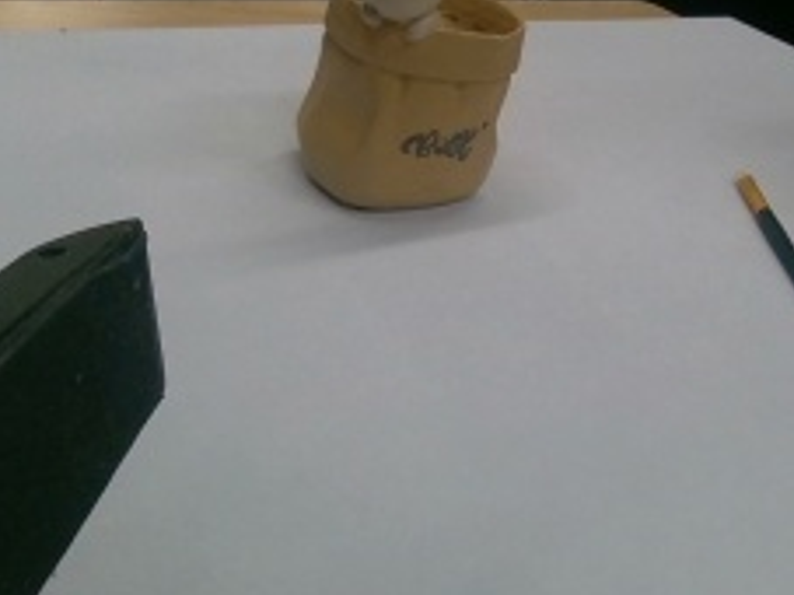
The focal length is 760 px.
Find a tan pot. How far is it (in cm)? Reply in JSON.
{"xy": [400, 106], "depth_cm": 28.0}
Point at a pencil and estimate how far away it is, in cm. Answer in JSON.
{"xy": [778, 236], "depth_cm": 35.6}
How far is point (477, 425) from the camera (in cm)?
22.3
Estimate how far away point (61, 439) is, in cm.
7.1
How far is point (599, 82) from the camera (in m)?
0.498
